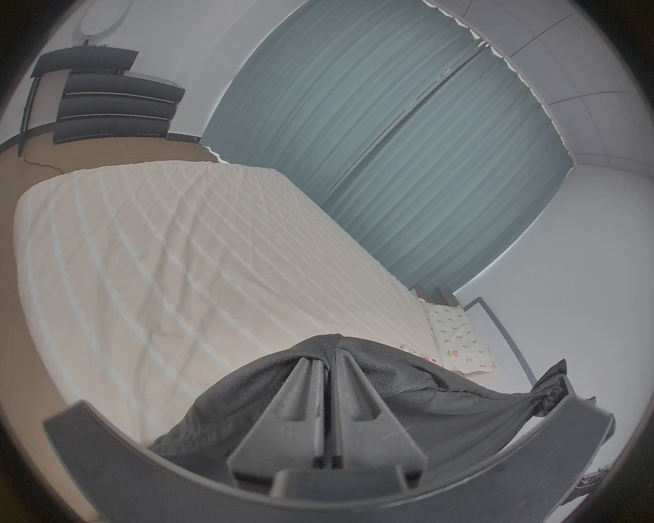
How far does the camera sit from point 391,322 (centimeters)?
80.4 centimeters
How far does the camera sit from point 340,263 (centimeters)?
87.8 centimeters
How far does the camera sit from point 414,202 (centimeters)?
142.7 centimeters
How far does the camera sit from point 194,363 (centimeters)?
22.5 centimeters
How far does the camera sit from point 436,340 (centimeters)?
103.8 centimeters
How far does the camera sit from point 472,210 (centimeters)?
130.6 centimeters
